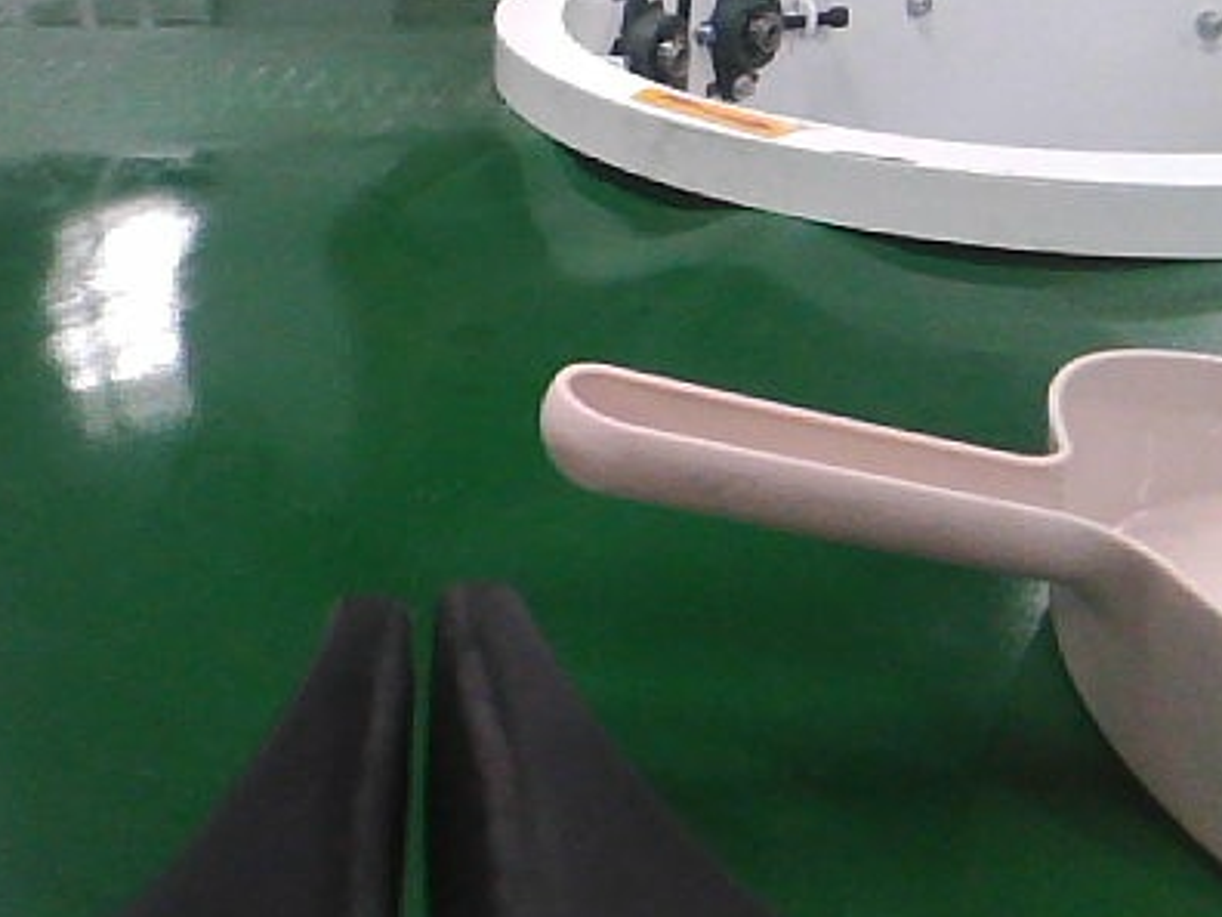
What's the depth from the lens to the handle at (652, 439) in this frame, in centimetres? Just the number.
30.7
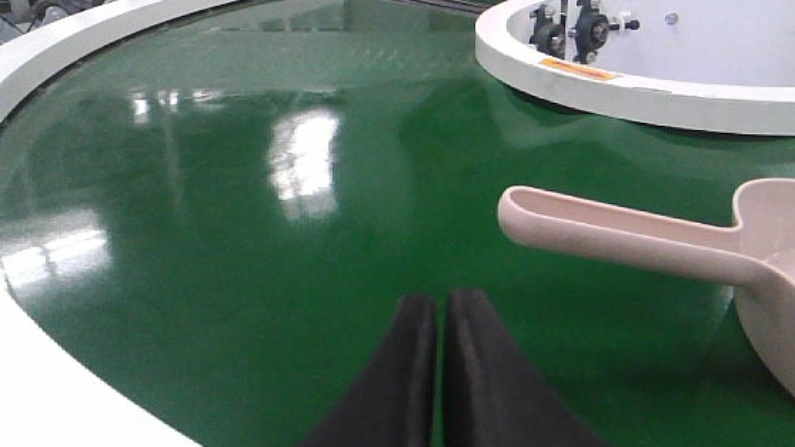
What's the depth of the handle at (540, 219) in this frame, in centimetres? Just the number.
30.6
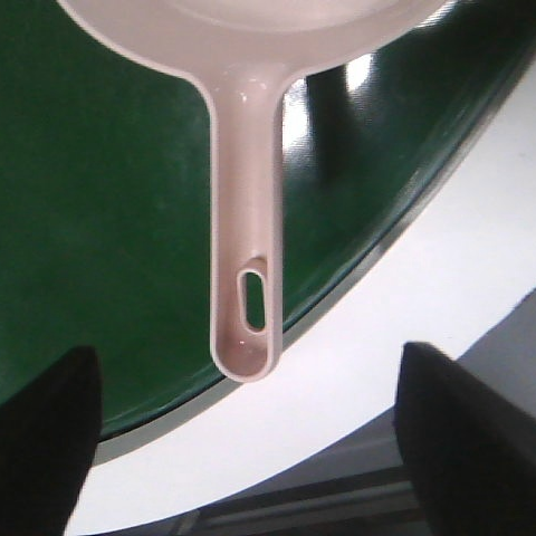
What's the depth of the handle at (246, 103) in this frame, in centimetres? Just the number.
23.1
